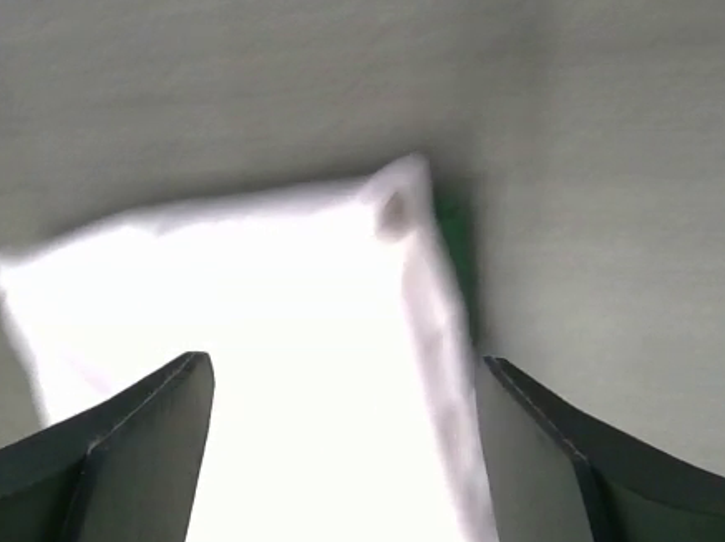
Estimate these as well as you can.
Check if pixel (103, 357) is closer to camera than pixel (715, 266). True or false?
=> False
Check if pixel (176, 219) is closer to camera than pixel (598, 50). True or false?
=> False
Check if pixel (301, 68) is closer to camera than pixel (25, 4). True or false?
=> True
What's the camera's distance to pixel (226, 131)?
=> Depth: 31.1 centimeters.
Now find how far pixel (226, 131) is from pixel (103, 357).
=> Roughly 14.4 centimeters.
